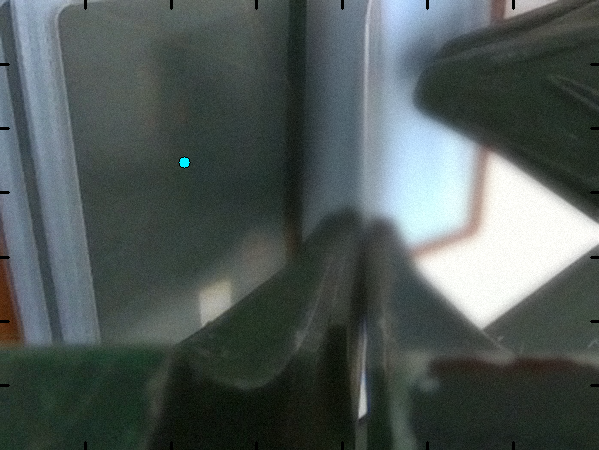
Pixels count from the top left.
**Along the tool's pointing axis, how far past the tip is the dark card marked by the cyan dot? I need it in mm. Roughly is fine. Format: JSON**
{"answer_mm": 9}

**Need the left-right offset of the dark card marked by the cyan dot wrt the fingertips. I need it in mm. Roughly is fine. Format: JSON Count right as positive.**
{"right_mm": -40}

